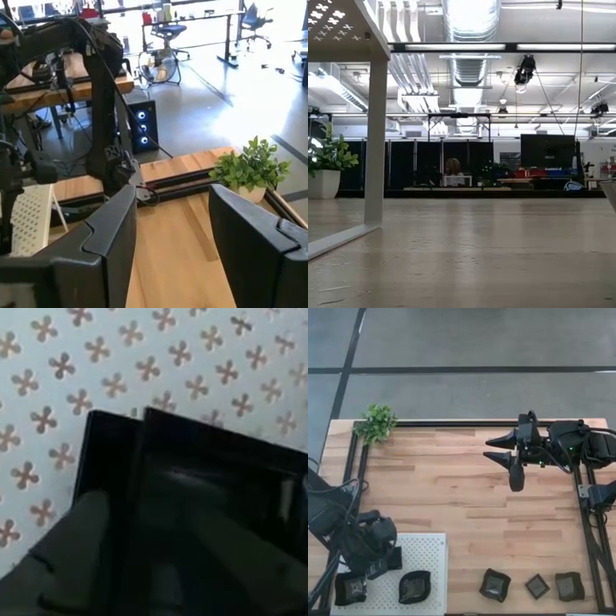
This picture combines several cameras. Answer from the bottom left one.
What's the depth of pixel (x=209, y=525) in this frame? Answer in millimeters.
92mm.

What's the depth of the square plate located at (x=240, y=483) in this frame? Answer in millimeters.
131mm.

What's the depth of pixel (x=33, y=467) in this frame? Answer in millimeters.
135mm.

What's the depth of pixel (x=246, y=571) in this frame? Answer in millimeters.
74mm.

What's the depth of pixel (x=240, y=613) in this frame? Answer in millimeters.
73mm.

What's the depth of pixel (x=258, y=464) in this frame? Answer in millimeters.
128mm.

